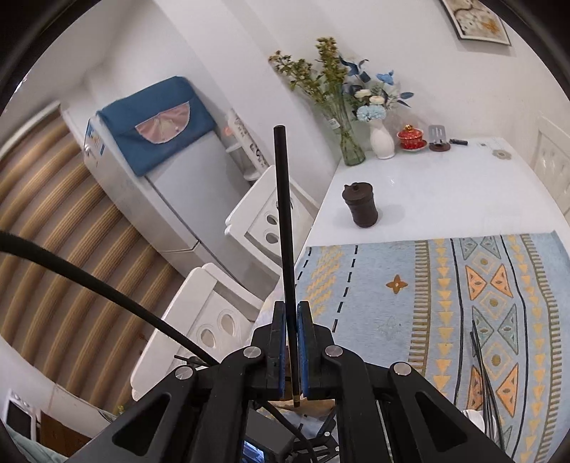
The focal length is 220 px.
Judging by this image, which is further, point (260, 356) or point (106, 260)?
point (106, 260)

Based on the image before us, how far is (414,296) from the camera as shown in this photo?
13.60 inches

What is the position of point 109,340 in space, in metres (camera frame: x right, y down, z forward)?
(-1.173, 0.583, 1.016)

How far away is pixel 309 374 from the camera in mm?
70

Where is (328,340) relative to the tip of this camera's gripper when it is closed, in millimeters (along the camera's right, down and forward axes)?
(17, 1, -42)

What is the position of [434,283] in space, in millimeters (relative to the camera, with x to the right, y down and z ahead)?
(276, 57, 340)

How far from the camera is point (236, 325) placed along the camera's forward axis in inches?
19.78

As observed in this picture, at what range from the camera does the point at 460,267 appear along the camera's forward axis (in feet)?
1.07

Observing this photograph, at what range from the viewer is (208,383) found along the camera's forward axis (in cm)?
6.5

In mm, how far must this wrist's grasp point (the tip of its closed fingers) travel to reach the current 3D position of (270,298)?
395

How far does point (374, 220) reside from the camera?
0.53 m

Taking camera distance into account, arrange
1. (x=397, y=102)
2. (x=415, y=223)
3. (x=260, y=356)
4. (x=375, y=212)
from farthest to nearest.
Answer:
1. (x=397, y=102)
2. (x=375, y=212)
3. (x=415, y=223)
4. (x=260, y=356)

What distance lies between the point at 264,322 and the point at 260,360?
410mm

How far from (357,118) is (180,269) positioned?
1.26 meters

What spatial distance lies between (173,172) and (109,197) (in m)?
0.56

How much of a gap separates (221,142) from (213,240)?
536 mm

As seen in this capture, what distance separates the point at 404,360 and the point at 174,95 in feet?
4.18

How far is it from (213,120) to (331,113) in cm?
64.3

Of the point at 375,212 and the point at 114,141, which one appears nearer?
the point at 375,212

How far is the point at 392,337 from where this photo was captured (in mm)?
313

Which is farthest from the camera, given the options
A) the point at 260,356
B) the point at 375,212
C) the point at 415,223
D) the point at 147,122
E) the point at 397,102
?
the point at 147,122

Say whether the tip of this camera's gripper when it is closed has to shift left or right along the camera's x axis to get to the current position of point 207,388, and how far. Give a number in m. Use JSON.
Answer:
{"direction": "left", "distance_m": 0.029}

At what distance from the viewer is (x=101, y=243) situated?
103.3 cm

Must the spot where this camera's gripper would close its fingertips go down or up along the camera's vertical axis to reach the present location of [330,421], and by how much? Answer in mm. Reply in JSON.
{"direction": "down", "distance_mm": 193}

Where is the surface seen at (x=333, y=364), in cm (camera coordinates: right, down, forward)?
(1.7, 4.0, 7.1)

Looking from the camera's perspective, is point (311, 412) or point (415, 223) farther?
point (415, 223)

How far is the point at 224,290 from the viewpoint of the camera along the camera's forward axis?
19.83 inches
